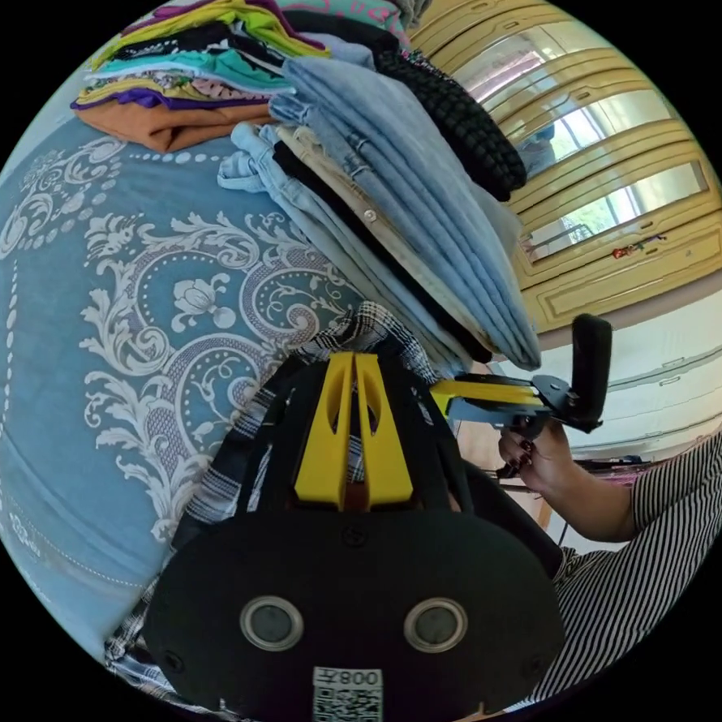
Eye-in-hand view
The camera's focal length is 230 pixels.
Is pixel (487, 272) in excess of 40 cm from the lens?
no
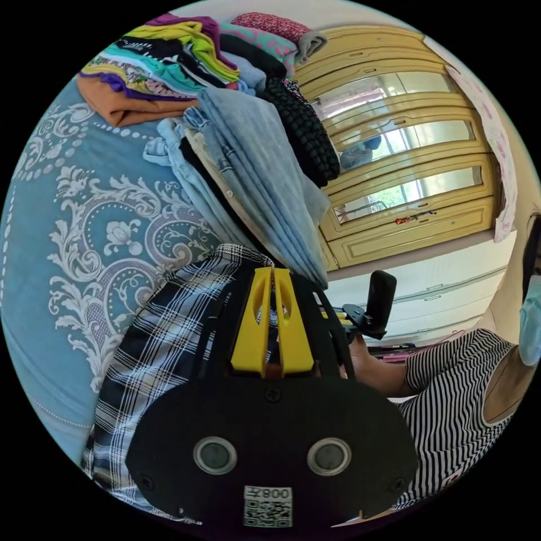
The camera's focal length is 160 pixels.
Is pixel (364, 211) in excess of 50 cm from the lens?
yes
